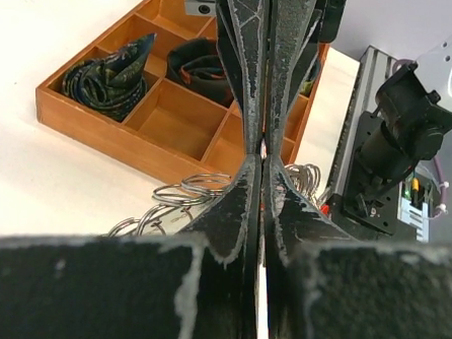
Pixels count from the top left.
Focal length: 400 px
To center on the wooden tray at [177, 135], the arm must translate left.
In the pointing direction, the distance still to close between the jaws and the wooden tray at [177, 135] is 18.6 cm.
